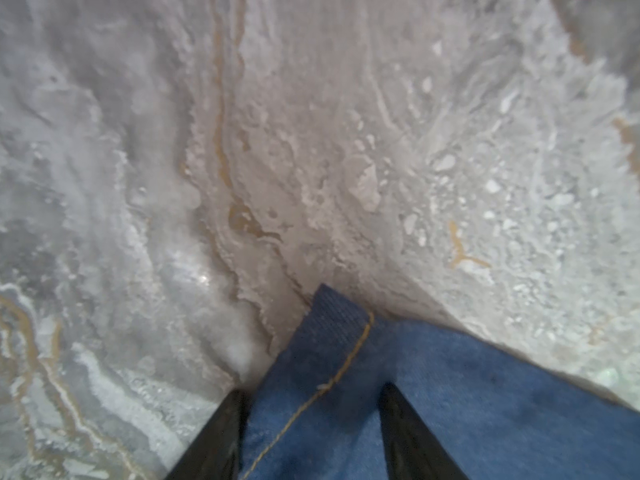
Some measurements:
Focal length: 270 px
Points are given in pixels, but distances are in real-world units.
What's the spatial distance between the point at 617,275 and the point at 194,146?
Answer: Approx. 13 centimeters
If you stretched a string from the point at 429,327 straight to the point at 447,166, how long would it be?
Answer: Approx. 5 centimeters
Distance of the point at 244,308 from the lens?
Answer: Approx. 8 centimeters
Can you tell how far the point at 617,275 is from the camera?
Answer: Approx. 9 centimeters
The point at 492,202: more than 3.6 centimeters from the lens or not?
Answer: Yes
